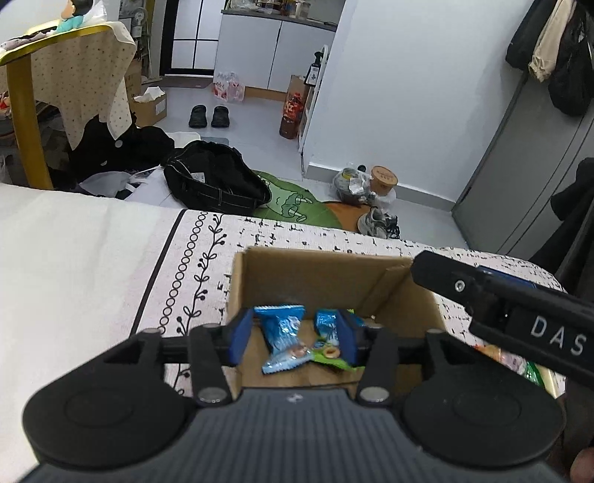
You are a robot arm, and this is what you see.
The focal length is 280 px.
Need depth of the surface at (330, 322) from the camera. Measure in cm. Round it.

26cm

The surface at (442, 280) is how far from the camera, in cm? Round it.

11cm

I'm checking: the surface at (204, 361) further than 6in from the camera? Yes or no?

no

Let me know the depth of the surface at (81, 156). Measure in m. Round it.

0.82m

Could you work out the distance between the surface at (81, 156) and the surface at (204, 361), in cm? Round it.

118cm

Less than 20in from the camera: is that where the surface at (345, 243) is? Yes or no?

yes

